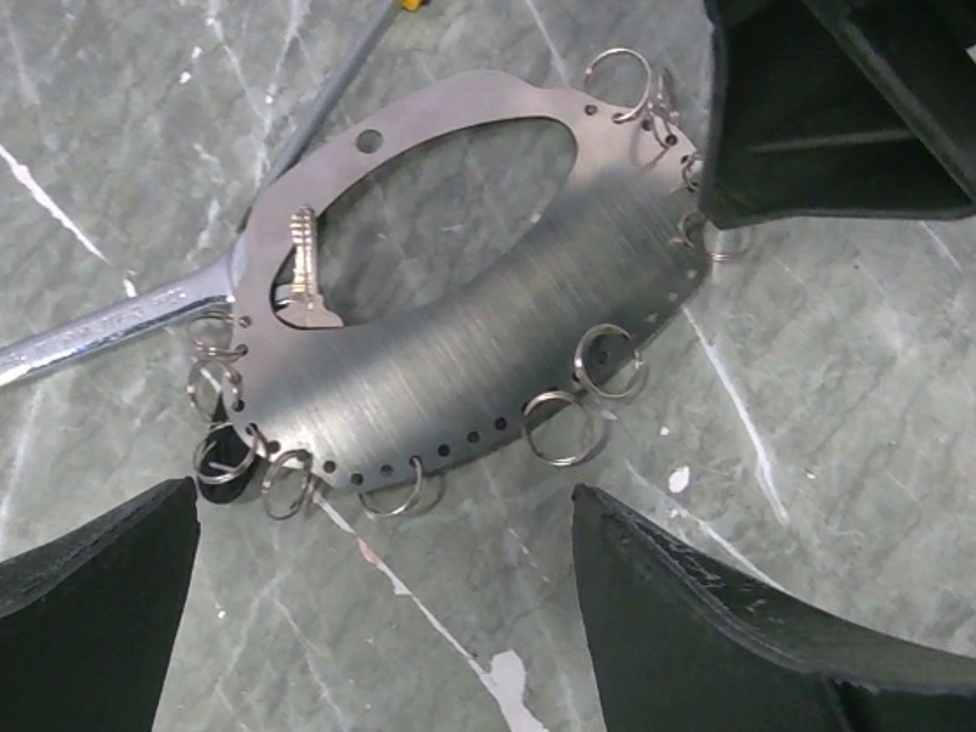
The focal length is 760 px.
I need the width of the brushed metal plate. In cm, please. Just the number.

11.1

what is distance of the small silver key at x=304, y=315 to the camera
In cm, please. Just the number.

25.1

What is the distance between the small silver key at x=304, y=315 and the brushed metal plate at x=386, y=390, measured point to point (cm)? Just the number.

3.8

